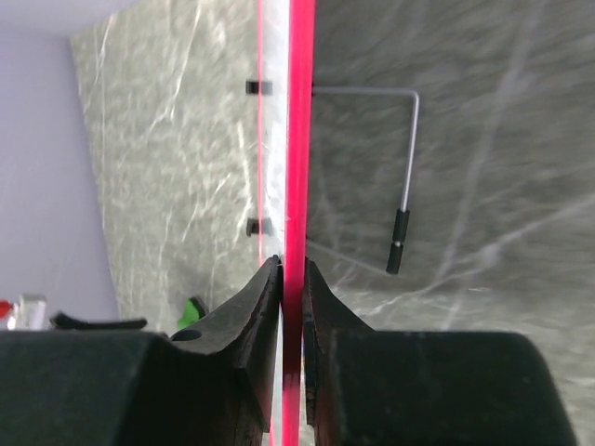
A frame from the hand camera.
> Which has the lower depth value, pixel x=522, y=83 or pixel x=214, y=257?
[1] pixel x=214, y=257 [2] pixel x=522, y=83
2
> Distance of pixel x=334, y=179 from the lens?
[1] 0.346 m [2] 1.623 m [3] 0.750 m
1
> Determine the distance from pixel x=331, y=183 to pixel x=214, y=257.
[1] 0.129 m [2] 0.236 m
2
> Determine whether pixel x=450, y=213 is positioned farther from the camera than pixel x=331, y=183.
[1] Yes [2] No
2
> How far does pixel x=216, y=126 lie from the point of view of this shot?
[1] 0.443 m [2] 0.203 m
1
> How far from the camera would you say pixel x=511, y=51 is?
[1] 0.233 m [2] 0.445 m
1
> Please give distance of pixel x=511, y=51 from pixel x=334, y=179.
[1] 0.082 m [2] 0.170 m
2
